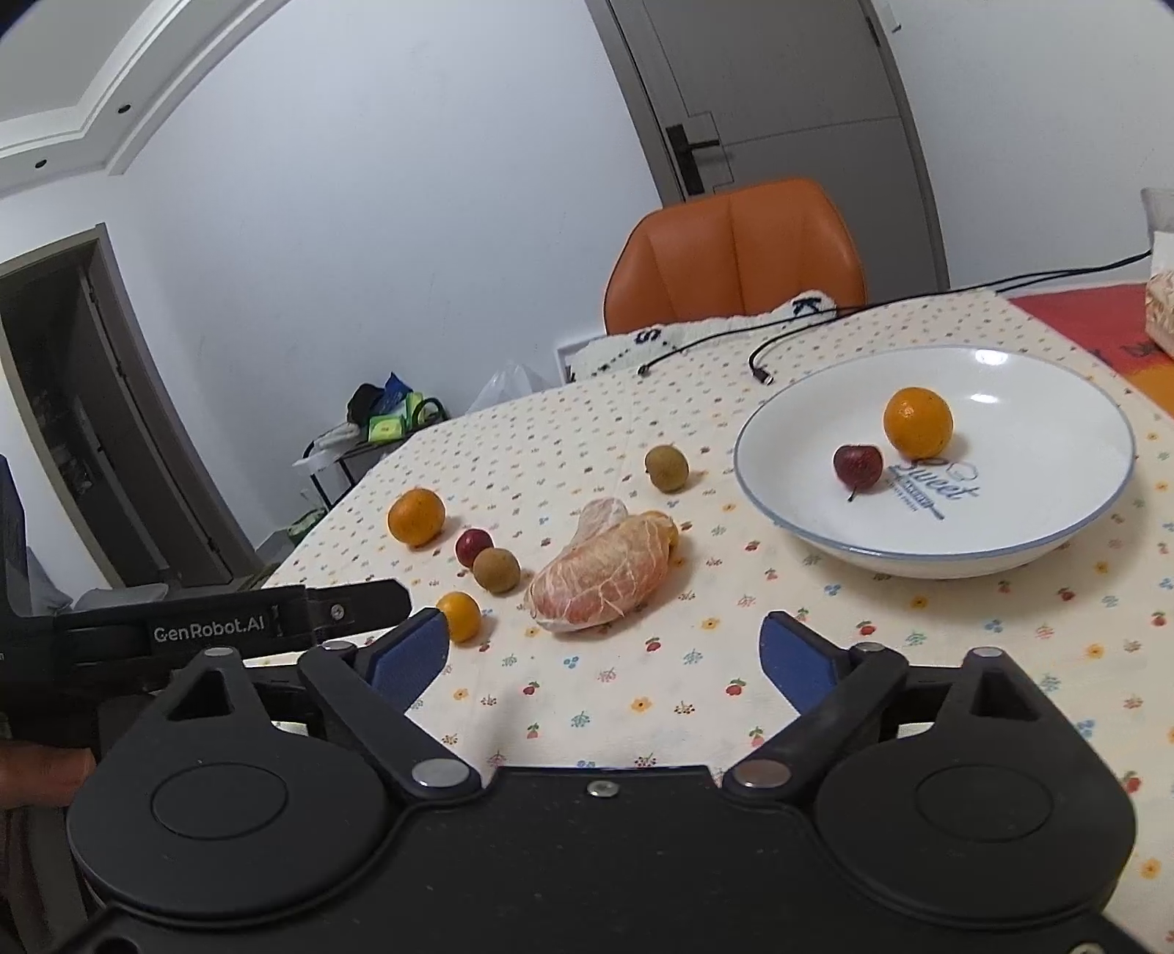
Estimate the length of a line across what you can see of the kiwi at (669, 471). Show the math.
Actual size: about 2.9 cm
Edges: (657, 446), (678, 490)
Size in pixels = sqrt((678 - 657)^2 + (490 - 446)^2) = 49 px
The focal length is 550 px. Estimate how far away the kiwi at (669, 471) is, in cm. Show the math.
Depth = focal length * actual size / size in pixels = 550 * 2.9 / 49 = 32.6 cm
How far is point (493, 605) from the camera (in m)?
0.29
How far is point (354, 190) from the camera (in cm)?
164.7
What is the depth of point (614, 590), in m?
0.24
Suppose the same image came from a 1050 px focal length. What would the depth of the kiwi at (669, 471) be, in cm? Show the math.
Depth = focal length * actual size / size in pixels = 1050 * 2.9 / 49 = 62.1 cm
